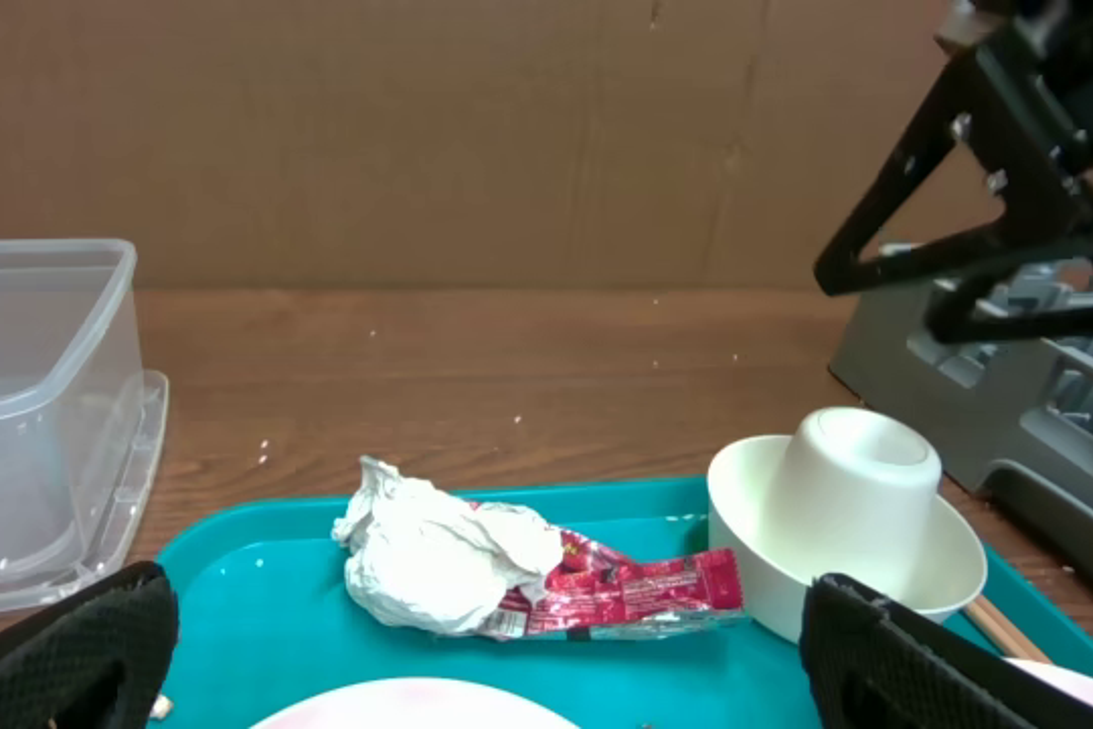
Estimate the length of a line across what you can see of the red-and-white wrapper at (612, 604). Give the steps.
Actual size: about 3.8 cm
Edges: (612, 551), (612, 638)
Size in the image = 638 - 551 = 87 px
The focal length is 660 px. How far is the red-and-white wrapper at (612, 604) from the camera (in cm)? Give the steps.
Depth = focal length * actual size / size in the image = 660 * 3.8 / 87 = 28.8 cm
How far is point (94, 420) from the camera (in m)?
0.310
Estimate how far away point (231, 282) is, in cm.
59.0
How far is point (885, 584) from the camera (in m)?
0.279
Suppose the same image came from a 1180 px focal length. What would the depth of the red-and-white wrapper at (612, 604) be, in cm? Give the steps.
Depth = focal length * actual size / size in the image = 1180 * 3.8 / 87 = 51.5 cm
